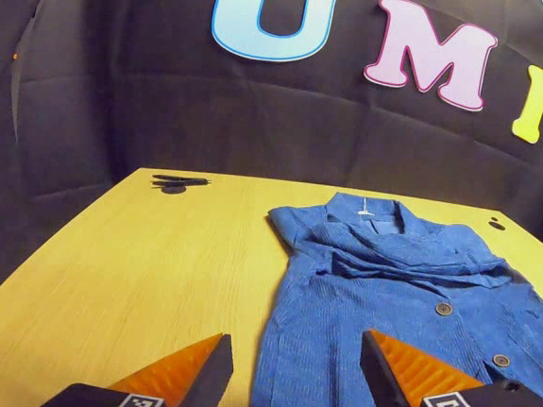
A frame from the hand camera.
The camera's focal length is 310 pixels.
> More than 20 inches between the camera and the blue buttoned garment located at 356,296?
Nope.
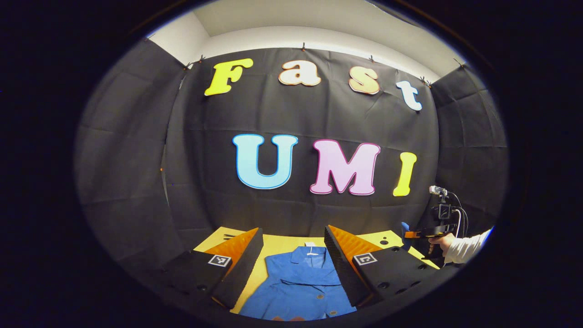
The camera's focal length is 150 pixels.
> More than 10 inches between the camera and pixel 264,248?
Yep.
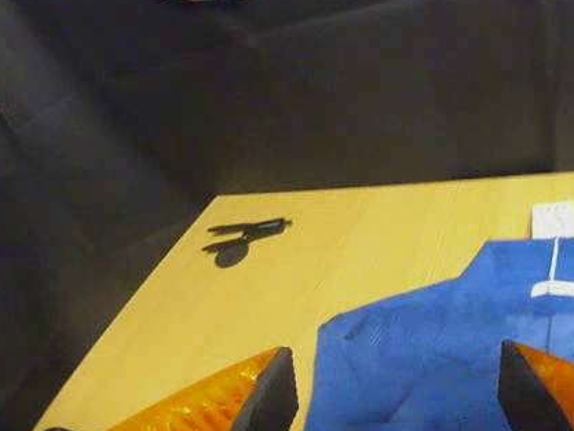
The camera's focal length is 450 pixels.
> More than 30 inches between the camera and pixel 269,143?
Nope.
